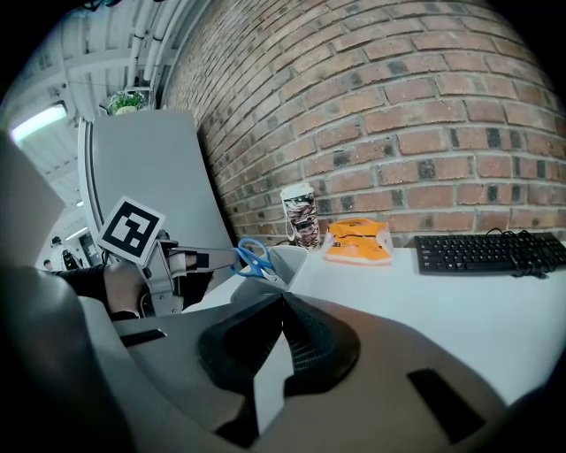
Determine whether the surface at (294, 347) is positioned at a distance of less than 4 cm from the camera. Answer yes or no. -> No
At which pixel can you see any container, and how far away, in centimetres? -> (286, 257), 23.7 cm
